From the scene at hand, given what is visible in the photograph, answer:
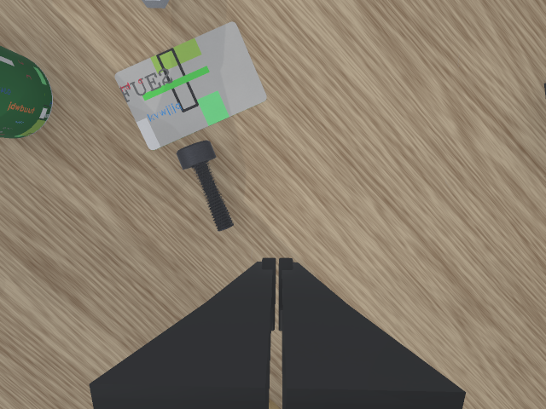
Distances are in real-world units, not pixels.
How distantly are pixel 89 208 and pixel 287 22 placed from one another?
0.593 ft

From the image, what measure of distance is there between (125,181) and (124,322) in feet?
0.330

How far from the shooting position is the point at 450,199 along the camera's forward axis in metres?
0.232

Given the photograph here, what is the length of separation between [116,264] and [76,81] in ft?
0.407

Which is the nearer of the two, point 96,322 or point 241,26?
point 241,26

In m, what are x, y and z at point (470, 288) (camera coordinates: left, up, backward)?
(-0.145, -0.062, -0.241)

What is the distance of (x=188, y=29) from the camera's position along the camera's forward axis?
21.1cm

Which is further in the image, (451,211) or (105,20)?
(451,211)

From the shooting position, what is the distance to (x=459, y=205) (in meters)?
0.233

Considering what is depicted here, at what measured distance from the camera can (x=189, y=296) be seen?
0.766 feet

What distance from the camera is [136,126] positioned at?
0.714 ft

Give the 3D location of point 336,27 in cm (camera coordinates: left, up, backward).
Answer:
(-4.2, 11.6, -21.5)

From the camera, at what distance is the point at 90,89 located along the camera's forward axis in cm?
21.4

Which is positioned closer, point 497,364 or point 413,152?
point 413,152

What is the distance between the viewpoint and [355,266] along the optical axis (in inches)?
9.28

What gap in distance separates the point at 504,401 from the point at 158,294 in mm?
276

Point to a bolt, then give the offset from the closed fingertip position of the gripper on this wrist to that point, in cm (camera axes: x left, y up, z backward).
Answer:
(200, 161), offset (4.6, 5.1, -7.1)

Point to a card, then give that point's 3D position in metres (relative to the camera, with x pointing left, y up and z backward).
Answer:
(191, 86), at (0.053, 0.077, -0.215)

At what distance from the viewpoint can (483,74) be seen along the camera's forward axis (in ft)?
0.730
